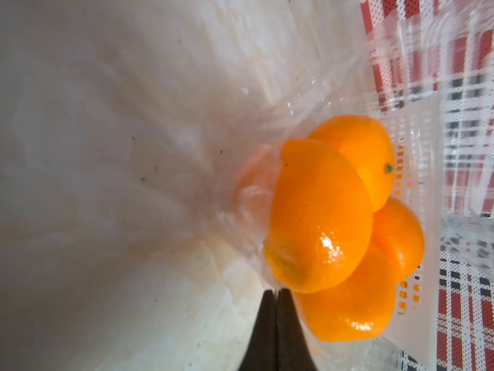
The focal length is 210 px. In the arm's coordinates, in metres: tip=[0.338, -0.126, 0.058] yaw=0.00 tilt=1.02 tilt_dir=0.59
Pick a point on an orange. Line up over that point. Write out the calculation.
Orange: pixel (357, 135)
Where the gripper would land: (214, 277)
Offset right in the image ≈ 0.068 m
Offset up in the image ≈ 0.082 m
Image right, in the arm's axes = (cos(yaw), sin(yaw)) = (cos(0.00), sin(0.00)) = (1.000, 0.000)
Image up, in the arm's axes = (-sin(yaw), cos(yaw)) = (0.000, 1.000)
Move = offset right × image right + offset up × image up = 0.068 × (1.000, 0.000) + 0.082 × (0.000, 1.000) = (0.068, 0.082) m
Goal = tip + move = (0.338, -0.126) + (0.068, 0.082) = (0.406, -0.044) m
Distance to move = √(0.068² + 0.082²) = 0.107 m
Lined up before moving (within 0.02 m)? 0.107 ≥ 0.02, so no
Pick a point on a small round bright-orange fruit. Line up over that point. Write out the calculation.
Small round bright-orange fruit: pixel (345, 313)
Where the gripper would land: (214, 277)
Offset right in the image ≈ 0.050 m
Offset up in the image ≈ -0.022 m
Image right, in the arm's axes = (cos(yaw), sin(yaw)) = (cos(0.00), sin(0.00)) = (1.000, 0.000)
Image up, in the arm's axes = (-sin(yaw), cos(yaw)) = (0.000, 1.000)
Move = offset right × image right + offset up × image up = 0.050 × (1.000, 0.000) + (-0.022) × (0.000, 1.000) = (0.050, -0.022) m
Goal = tip + move = (0.338, -0.126) + (0.050, -0.022) = (0.388, -0.148) m
Distance to move = √(0.050² + (-0.022)²) = 0.055 m
Lined up before moving (within 0.02 m)? 0.055 ≥ 0.02, so no
